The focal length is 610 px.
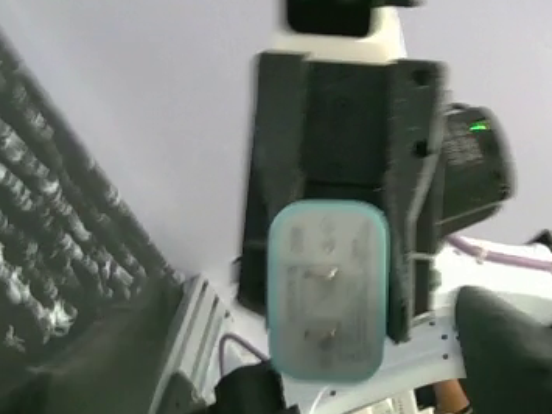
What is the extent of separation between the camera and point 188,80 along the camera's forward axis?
784mm

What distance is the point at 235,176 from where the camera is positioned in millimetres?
838

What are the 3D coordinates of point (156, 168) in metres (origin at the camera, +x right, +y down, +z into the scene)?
(-0.160, -0.051, 0.834)

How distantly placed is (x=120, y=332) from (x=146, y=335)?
0.019 metres

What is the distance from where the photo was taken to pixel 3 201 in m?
0.586

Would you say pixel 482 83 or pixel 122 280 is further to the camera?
pixel 482 83

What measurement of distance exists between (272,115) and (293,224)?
0.088 meters

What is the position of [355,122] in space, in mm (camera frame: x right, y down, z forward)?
(33, -34, 246)

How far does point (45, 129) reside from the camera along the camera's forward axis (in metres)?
0.713

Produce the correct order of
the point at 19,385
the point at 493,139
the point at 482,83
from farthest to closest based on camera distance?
1. the point at 482,83
2. the point at 493,139
3. the point at 19,385

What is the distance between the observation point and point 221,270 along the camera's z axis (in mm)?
903

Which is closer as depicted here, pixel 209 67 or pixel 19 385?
pixel 19 385

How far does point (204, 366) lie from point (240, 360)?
4.57 inches

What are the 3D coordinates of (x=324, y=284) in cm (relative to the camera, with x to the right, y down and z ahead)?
(1.2, 1.9, 14.6)

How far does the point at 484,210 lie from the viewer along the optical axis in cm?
33.3

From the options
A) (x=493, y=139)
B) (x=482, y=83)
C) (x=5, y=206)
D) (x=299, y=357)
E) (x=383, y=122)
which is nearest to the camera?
(x=299, y=357)

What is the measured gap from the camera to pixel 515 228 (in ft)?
2.727

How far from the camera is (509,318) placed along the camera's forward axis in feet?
0.373

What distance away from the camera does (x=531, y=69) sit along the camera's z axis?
0.743m

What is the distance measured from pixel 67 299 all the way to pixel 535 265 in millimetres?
431

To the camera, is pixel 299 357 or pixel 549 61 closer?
pixel 299 357

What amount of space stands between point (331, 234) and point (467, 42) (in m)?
0.664
